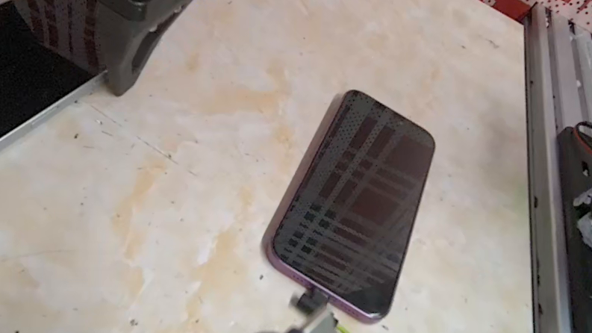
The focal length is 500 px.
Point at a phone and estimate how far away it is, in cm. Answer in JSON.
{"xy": [336, 238], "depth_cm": 27.6}
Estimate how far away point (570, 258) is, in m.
0.332
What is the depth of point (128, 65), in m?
0.269
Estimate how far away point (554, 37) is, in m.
0.533
